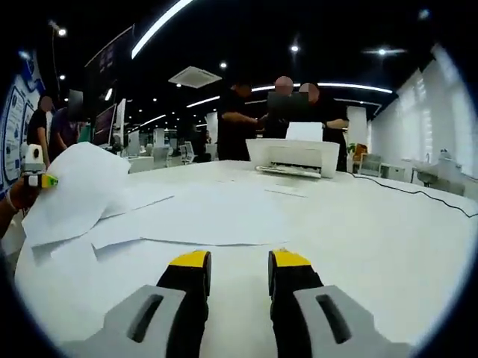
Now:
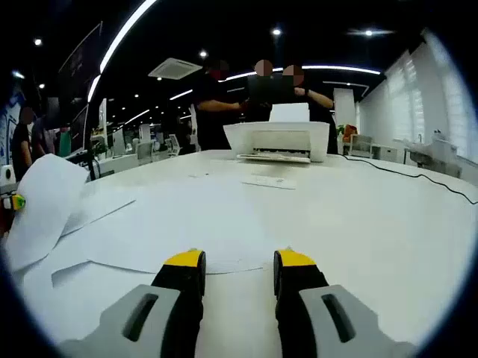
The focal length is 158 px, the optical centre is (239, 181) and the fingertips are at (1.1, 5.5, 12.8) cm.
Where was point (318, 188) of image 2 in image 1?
[326, 198]
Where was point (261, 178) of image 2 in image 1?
[276, 189]
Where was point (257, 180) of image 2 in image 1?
[273, 190]
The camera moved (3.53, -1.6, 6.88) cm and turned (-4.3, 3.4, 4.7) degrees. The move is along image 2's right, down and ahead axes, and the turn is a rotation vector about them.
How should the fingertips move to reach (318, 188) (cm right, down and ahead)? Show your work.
Match in image 1: (326, 198)
Lens distortion: too large to triangulate
Estimated depth: about 27.4 cm
Right of the camera: about 15.2 cm
Down from the camera: about 1.3 cm
From the fingertips = (right, down, depth) - fingertips = (15.2, 1.3, 27.4) - (1.1, 5.5, 12.8) = (14.1, -4.2, 14.6) cm
Between the fingers? no
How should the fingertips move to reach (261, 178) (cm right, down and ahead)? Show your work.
Match in image 1: (276, 189)
Lens distortion: small
With the camera's turn undone = (276, 189) rotated by (4.3, -3.4, -4.7) degrees = (266, 174)
Shift in x = 266 - 261 = 5 px, too small to triangulate
Estimated depth: about 35.9 cm
Right of the camera = (x - centre x) * depth / focal length = (261 - 239) * 35.9 / 158 = 5.0 cm
Down from the camera = (y - centre y) * depth / focal length = (178 - 181) * 35.9 / 158 = -0.7 cm
From the fingertips = (right, down, depth) - fingertips = (5.0, -0.7, 35.9) - (1.1, 5.5, 12.8) = (3.9, -6.2, 23.1) cm
Between the fingers? no
